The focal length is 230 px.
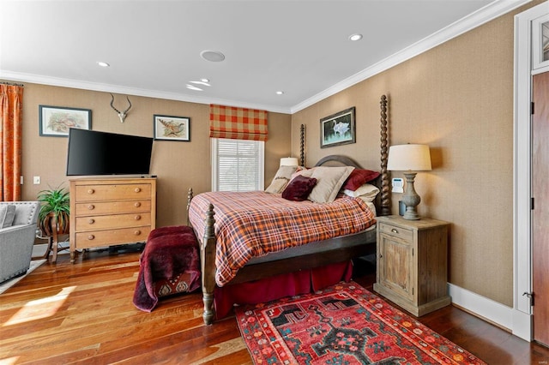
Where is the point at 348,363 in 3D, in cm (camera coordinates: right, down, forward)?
(46, 113, 146)

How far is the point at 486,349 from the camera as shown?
1.60 metres

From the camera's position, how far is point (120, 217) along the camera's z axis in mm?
3336

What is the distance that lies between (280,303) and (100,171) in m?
3.19

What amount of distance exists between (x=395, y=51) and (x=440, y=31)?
0.46m

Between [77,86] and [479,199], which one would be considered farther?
[77,86]

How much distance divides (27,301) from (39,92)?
9.60 ft

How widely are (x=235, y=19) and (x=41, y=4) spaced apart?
155 cm

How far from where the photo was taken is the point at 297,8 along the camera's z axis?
1.94 m

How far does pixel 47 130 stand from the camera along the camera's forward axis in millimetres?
3463

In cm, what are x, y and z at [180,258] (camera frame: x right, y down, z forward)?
(-89, 72, 222)

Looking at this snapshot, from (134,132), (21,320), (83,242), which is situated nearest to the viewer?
(21,320)

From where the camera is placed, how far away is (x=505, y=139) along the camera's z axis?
1845mm

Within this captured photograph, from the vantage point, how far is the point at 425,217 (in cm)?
245

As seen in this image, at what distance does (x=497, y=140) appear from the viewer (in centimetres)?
190

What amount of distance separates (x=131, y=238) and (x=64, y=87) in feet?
8.17

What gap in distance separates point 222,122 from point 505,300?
436cm

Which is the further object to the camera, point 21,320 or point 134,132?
point 134,132

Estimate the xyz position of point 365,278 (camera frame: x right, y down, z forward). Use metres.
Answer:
(1.06, 1.11, 2.71)

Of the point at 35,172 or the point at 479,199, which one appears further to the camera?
the point at 35,172

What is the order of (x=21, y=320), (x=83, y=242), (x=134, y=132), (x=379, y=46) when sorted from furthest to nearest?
1. (x=134, y=132)
2. (x=83, y=242)
3. (x=379, y=46)
4. (x=21, y=320)

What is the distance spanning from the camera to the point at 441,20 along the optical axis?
209 cm

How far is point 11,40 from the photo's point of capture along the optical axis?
7.92 ft
